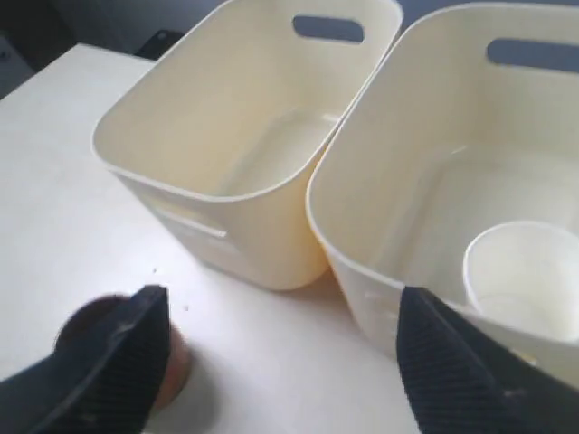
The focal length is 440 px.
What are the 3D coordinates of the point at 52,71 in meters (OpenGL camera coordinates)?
(-0.368, 0.197, -0.702)

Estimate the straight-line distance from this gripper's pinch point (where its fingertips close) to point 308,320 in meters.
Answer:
0.237

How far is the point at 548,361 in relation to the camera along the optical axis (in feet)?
0.596

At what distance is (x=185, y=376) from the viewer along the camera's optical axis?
33.4 cm

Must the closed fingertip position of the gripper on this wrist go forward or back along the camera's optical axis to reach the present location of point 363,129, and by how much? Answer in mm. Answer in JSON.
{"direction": "forward", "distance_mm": 175}

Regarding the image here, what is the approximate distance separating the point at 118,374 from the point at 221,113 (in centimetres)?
37.5

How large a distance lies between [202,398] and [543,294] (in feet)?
0.817

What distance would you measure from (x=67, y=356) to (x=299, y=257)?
24.0 cm

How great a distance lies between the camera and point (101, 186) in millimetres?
504

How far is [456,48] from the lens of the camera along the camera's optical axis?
0.346m

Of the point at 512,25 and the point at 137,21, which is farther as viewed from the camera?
the point at 137,21

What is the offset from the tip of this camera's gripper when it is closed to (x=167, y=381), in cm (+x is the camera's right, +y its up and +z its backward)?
(-7.9, -9.0, -17.9)

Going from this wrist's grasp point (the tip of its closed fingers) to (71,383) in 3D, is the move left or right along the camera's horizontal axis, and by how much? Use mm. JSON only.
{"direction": "left", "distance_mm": 34}

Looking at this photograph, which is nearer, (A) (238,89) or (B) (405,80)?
(B) (405,80)

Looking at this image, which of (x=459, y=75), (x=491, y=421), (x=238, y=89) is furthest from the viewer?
(x=238, y=89)

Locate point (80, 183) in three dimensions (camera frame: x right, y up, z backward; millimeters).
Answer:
(-239, 16, -516)

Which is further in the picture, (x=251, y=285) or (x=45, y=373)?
(x=251, y=285)

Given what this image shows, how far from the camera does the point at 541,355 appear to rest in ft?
0.590

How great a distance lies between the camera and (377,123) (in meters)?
0.313

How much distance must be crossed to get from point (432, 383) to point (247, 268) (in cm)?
25.0

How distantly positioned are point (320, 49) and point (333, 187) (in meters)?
0.214

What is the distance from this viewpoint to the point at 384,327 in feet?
0.851

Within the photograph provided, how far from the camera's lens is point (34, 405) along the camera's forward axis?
6.5 cm

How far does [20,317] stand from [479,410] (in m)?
0.443

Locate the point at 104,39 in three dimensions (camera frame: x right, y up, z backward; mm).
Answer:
(-638, 553, -1565)

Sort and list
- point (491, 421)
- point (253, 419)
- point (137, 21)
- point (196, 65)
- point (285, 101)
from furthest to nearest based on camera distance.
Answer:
point (137, 21)
point (285, 101)
point (196, 65)
point (253, 419)
point (491, 421)

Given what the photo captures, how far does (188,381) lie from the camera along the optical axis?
1.112 ft
